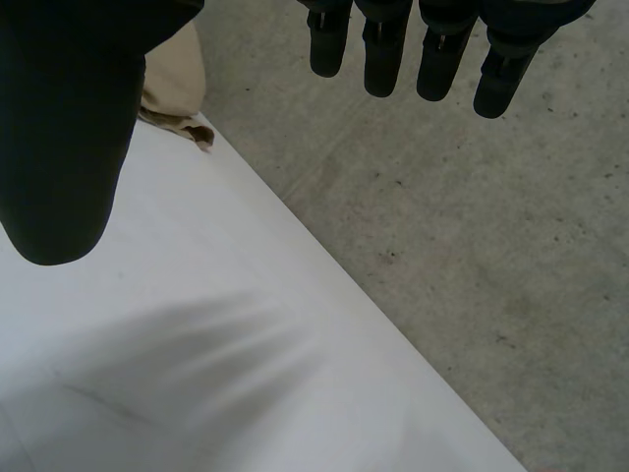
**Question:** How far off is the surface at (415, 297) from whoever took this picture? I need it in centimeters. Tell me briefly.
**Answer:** The distance from the camera to the surface at (415, 297) is 61.7 cm.

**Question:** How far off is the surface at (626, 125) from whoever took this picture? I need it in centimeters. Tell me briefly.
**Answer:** The distance from the camera to the surface at (626, 125) is 52.4 cm.

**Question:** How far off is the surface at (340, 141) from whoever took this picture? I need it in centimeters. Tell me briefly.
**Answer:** The distance from the camera to the surface at (340, 141) is 67.4 cm.

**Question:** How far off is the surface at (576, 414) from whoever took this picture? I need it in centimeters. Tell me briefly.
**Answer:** The distance from the camera to the surface at (576, 414) is 53.3 cm.

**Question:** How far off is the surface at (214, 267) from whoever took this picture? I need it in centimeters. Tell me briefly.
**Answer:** The distance from the camera to the surface at (214, 267) is 33.3 cm.

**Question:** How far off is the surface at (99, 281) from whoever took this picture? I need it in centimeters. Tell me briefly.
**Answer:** The distance from the camera to the surface at (99, 281) is 22.3 cm.

